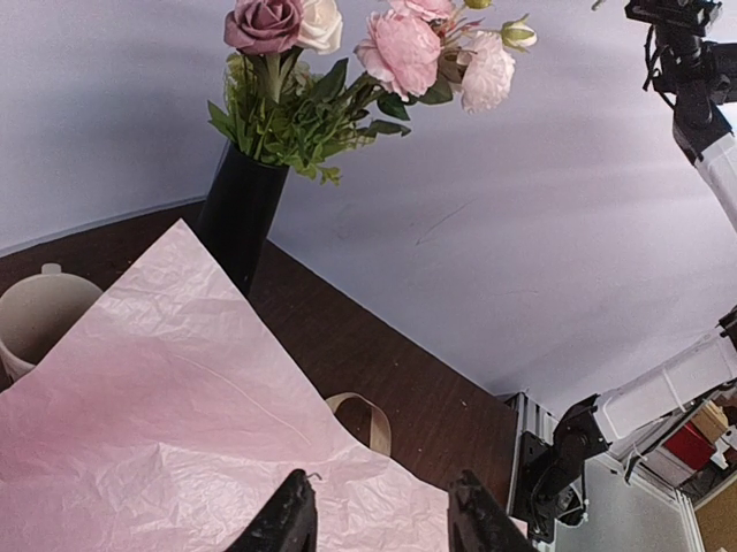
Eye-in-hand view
Please estimate how far the cream mug at (42, 305) lies ahead of the gripper tips along its pointing axis.
About 4.9 inches.
How far do I need to slide sideways to line up with the black vase at (236, 217)?
6.2 inches left.
In order to align with the cream mug at (42, 305), should the arm translate left or right?
Left.
How far apart are the fingertips and the beige ribbon at (380, 437)?
About 14.5 inches.
